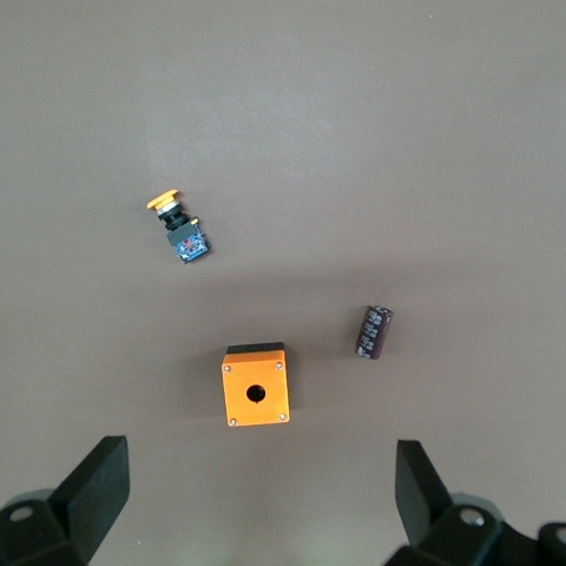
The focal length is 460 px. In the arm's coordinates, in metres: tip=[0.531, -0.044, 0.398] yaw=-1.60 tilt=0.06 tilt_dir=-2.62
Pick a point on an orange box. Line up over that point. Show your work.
Orange box: pixel (255, 382)
Going straight down, the gripper lands at: (273, 278)
Gap right in the picture ≈ -0.022 m
Gap up in the picture ≈ -0.112 m
Picture right, in the arm's axes = (cos(yaw), sin(yaw)) = (cos(-1.60), sin(-1.60)) = (-0.029, -1.000)
Picture up, in the arm's axes = (-sin(yaw), cos(yaw)) = (1.000, -0.029)
Move = gap right · picture right + gap up · picture up = -0.022 · (-0.029, -1.000) + (-0.112) · (1.000, -0.029) = (-0.111, 0.025) m
Goal = tip + move = (0.531, -0.044) + (-0.111, 0.025) = (0.420, -0.019) m
Distance to move = √((-0.111)² + 0.025²) = 0.114 m
Lined up to begin with (within 0.02 m)? 0.114 ≥ 0.02, so no
